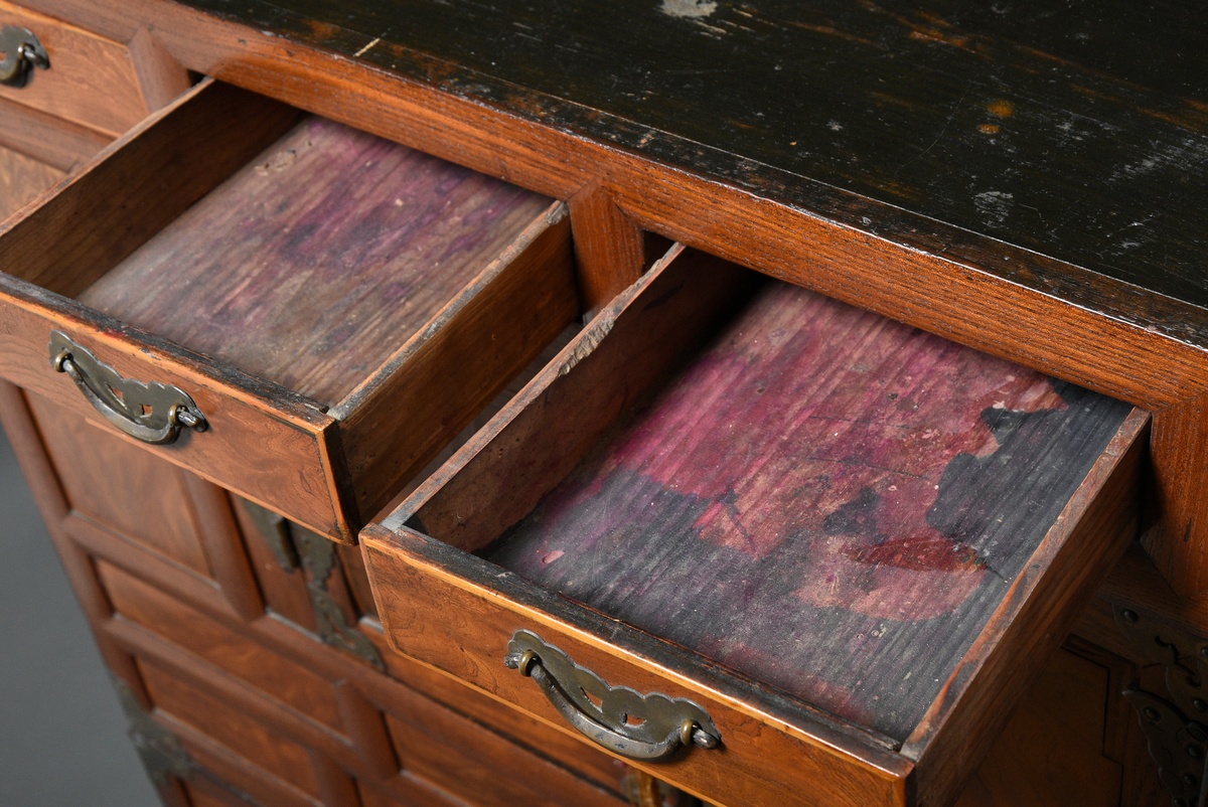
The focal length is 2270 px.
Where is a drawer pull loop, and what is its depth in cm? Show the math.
Position in the image: (610, 705)
Endpoints: (506, 657), (714, 747)
Apparent size = √((714 − 506)² + (747 − 657)²) = 227 px
Actual size ≈ 8.0 cm
Distance = focal length × actual size ÷ apparent size = 2270 × 8.0 ÷ 227 = 80.0 cm
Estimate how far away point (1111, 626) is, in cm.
95.0
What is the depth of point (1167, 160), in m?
0.871
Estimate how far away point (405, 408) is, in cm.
88.0
